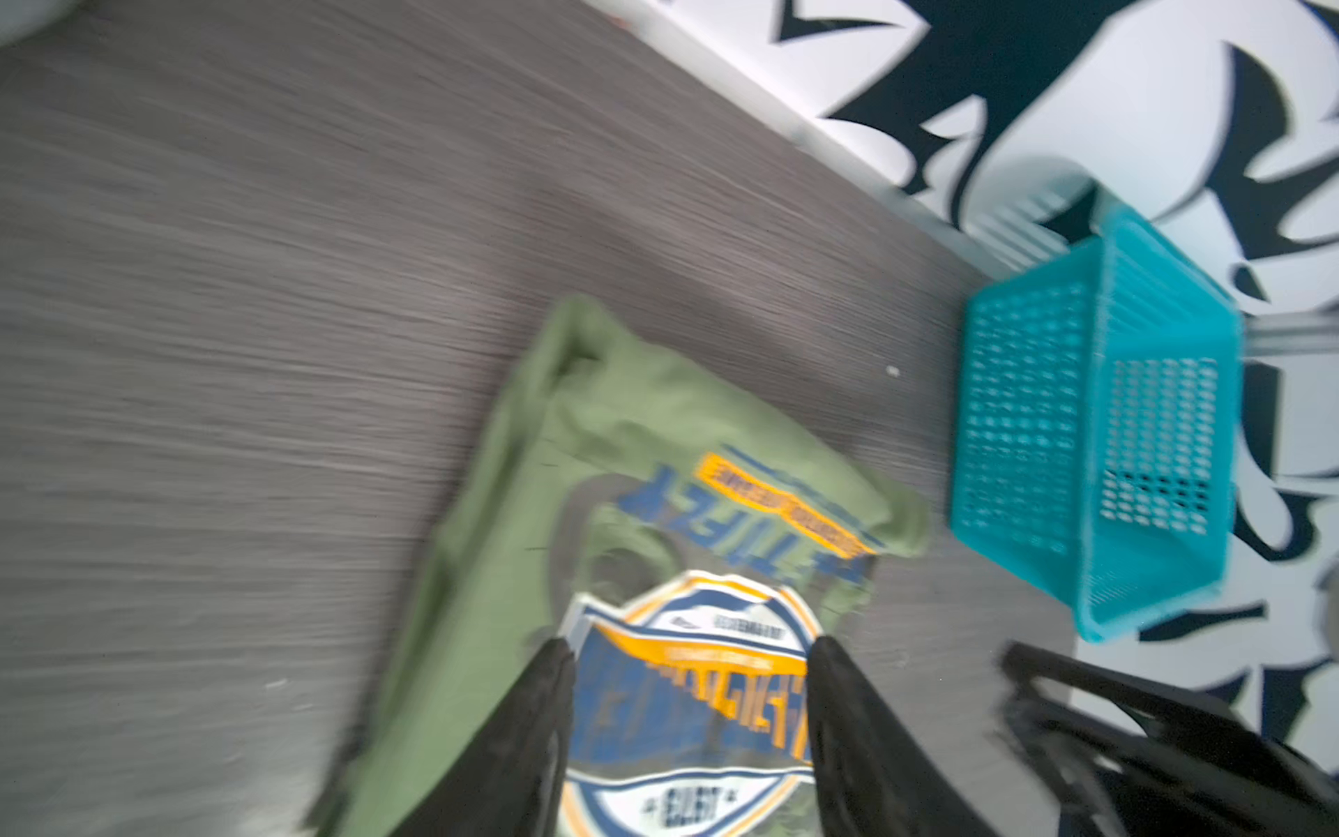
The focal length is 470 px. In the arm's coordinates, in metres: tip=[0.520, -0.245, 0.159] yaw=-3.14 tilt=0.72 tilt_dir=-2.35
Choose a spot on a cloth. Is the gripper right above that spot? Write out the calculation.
Cloth: pixel (639, 480)
Spot straight below the gripper: (540, 561)
Offset right in the image ≈ 0.037 m
Offset up in the image ≈ 0.026 m
Image right, in the arm's axes = (cos(yaw), sin(yaw)) = (cos(-3.14), sin(-3.14)) = (-1.000, -0.002)
Image up, in the arm's axes = (-sin(yaw), cos(yaw)) = (0.002, -1.000)
Move = offset right × image right + offset up × image up = 0.037 × (-1.000, -0.002) + 0.026 × (0.002, -1.000) = (-0.037, -0.026) m
Target = tip + move = (0.520, -0.245) + (-0.037, -0.026) = (0.483, -0.271) m
Length of the move = √((-0.037)² + (-0.026)²) = 0.045 m
Lined up (within 0.02 m)? 0.045 ≥ 0.02, so no
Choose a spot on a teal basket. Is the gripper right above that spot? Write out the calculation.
Teal basket: pixel (1057, 507)
Spot straight below the gripper: (540, 561)
Offset right in the image ≈ 0.320 m
Offset up in the image ≈ -0.005 m, after correcting for the viewing angle (in raw pixels, the point is above the landing spot)
Image right, in the arm's axes = (cos(yaw), sin(yaw)) = (cos(-3.14), sin(-3.14)) = (-1.000, -0.002)
Image up, in the arm's axes = (-sin(yaw), cos(yaw)) = (0.002, -1.000)
Move = offset right × image right + offset up × image up = 0.320 × (-1.000, -0.002) + (-0.005) × (0.002, -1.000) = (-0.320, 0.004) m
Target = tip + move = (0.520, -0.245) + (-0.320, 0.004) = (0.200, -0.241) m
Length of the move = √((-0.320)² + 0.004²) = 0.320 m
Lined up (within 0.02 m)? 0.320 ≥ 0.02, so no
